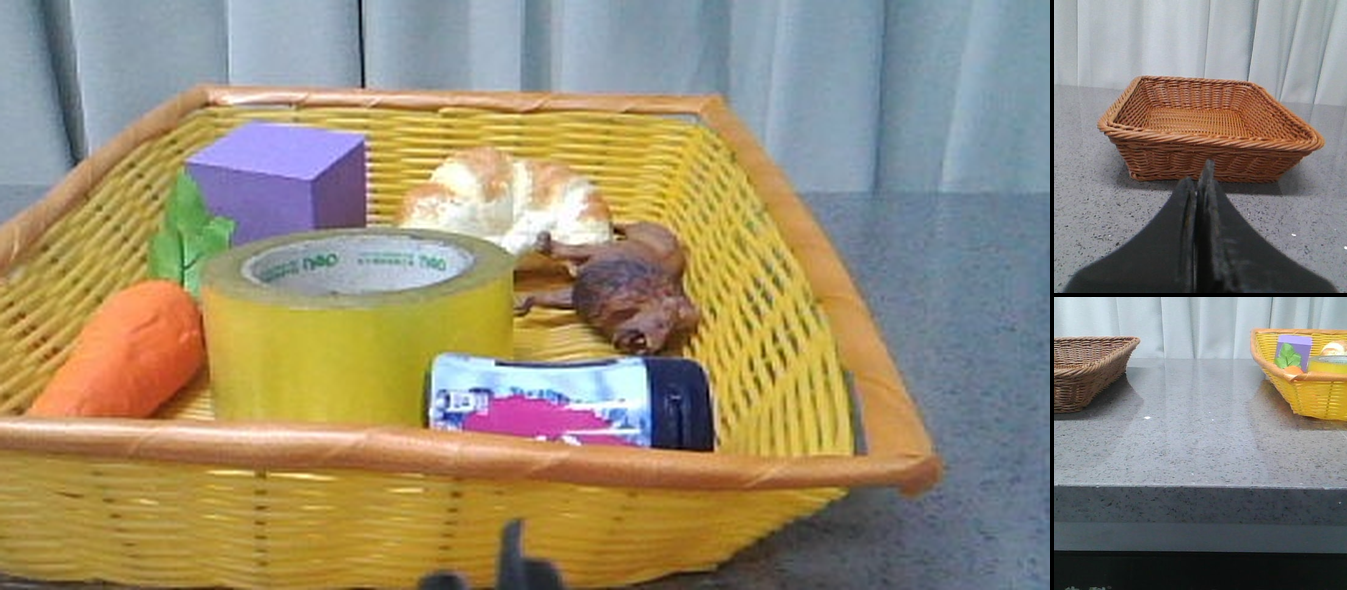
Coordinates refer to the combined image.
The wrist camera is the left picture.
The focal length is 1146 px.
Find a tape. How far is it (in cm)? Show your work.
Position in the image: (356, 323)
Opposite edges: (204, 320), (512, 331)
Size in pixels = sqrt((512 - 204)**2 + (331 - 320)**2) = 308 px
Actual size ~ 10.4 cm
Depth = focal length * actual size / size in pixels = 1146 * 10.4 / 308 = 38.7 cm
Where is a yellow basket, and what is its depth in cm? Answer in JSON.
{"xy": [317, 497], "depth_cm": 26.7}
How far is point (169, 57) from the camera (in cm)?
75.8
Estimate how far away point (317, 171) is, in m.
0.486
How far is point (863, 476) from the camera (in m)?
0.253
